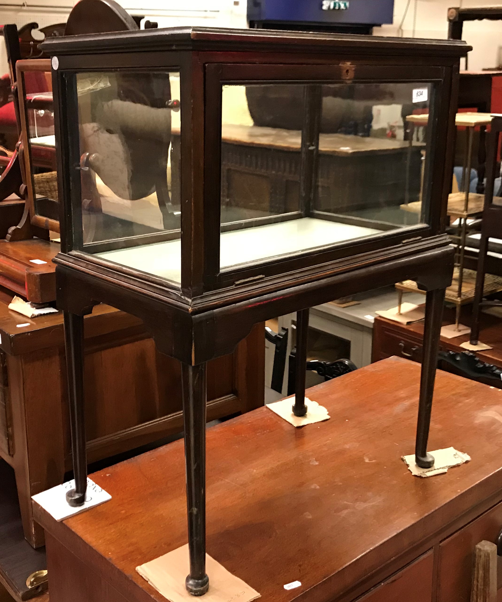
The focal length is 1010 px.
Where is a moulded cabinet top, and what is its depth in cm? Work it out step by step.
Location: (248, 42)
Edges: (40, 45), (471, 48)
Apparent size = √((471 − 40)² + (48 − 45)²) = 431 px
Actual size ≈ 67.7 cm
Depth = focal length × actual size / apparent size = 1010 × 67.7 / 431 = 158.6 cm
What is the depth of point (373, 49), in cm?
170.7
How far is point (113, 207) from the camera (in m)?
1.787
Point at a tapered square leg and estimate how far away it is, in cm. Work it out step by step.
Location: (196, 472)
Edges: (194, 367), (198, 595)
Apparent size = √((198 − 194)² + (595 − 367)²) = 228 px
Actual size ≈ 37.2 cm
Depth = focal length × actual size / apparent size = 1010 × 37.2 / 228 = 164.8 cm
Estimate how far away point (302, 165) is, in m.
1.989
